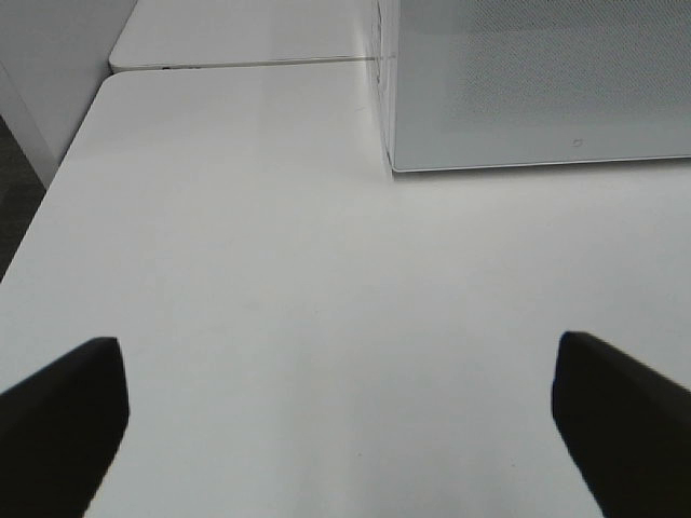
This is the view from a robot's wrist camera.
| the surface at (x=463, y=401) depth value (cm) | 38 |
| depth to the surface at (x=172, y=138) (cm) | 60 |
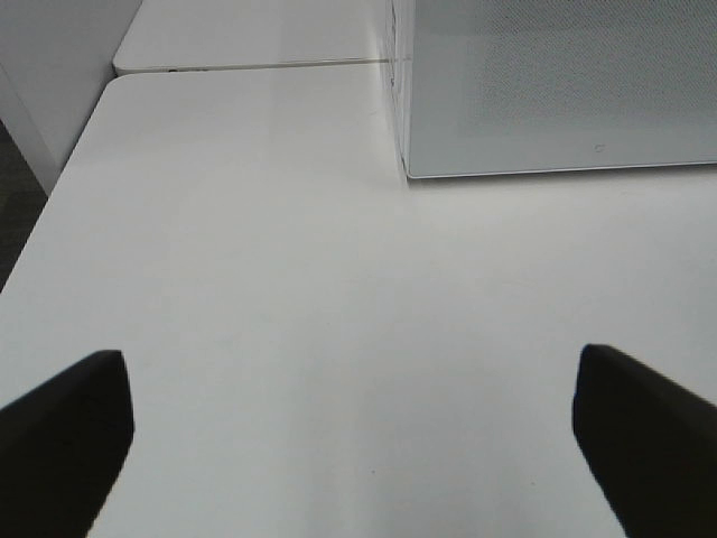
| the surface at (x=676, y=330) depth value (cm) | 42 |
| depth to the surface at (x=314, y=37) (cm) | 73 |
